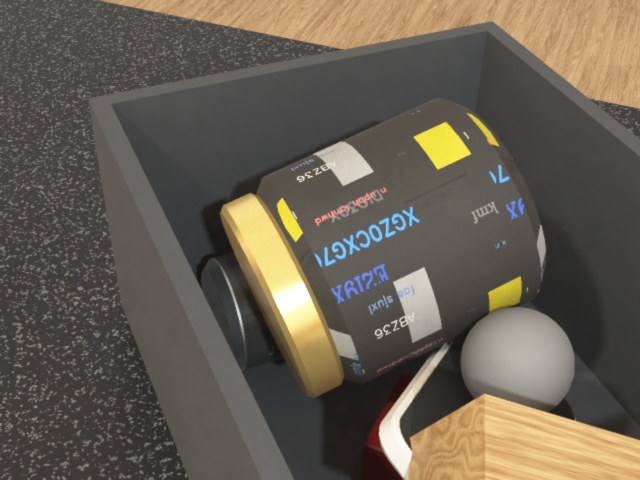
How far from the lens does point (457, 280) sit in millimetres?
315

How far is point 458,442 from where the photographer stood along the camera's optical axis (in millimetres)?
256

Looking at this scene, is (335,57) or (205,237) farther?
(205,237)

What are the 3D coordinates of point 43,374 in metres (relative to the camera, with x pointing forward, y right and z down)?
(0.429, -0.129, 0.063)

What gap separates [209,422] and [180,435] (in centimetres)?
8.1

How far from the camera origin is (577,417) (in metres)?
0.41

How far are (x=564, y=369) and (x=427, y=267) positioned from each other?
59mm

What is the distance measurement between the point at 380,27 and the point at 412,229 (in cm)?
222.8

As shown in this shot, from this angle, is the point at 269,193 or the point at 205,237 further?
the point at 205,237

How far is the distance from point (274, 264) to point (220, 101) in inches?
4.96

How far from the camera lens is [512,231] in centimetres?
31.6

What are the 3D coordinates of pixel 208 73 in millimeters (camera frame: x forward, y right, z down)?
(648, -79, -117)

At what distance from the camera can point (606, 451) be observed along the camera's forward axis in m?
0.26

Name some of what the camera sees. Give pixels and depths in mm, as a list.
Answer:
- jar (387,244): 308 mm

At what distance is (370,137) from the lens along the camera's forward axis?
1.094 ft

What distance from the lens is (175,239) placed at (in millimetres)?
320

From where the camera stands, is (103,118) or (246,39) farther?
(246,39)

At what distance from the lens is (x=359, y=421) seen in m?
0.41
